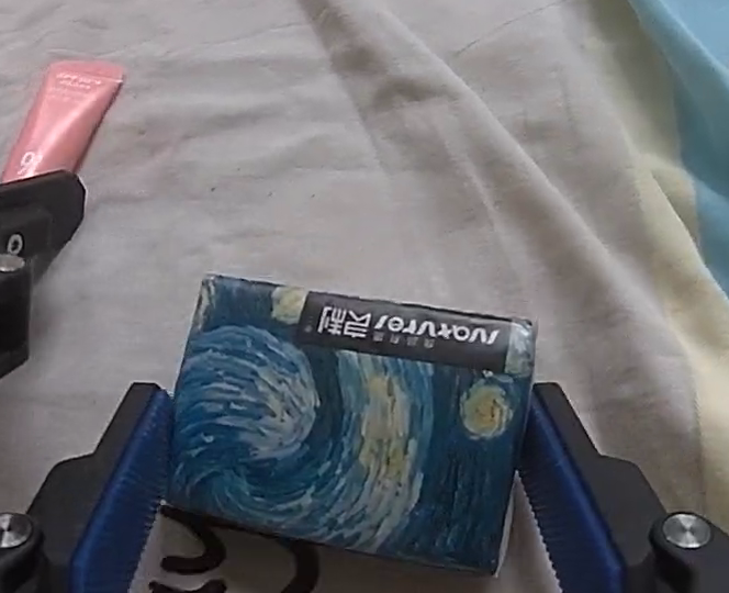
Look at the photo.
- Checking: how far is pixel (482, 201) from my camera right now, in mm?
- It's about 154 mm away.
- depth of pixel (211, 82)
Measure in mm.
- Close to 179 mm.
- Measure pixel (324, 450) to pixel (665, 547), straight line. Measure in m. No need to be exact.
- The distance is about 0.06 m.
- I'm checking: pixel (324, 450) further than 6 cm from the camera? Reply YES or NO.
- YES
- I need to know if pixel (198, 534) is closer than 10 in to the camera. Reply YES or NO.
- YES
